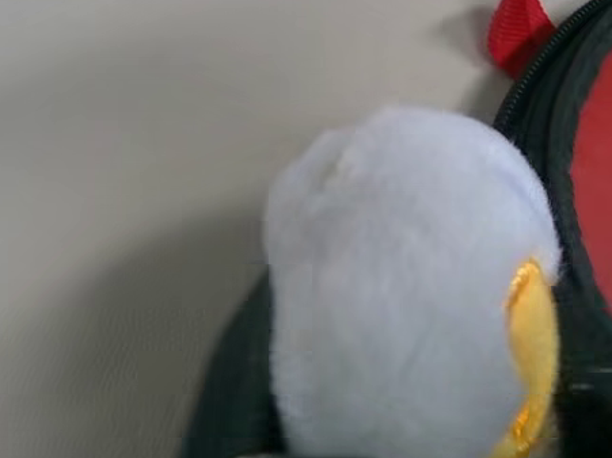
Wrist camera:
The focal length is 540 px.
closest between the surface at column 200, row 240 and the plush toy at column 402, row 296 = plush toy at column 402, row 296
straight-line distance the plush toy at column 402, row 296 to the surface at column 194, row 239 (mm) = 63
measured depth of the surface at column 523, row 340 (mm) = 63
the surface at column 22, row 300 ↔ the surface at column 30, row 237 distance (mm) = 13
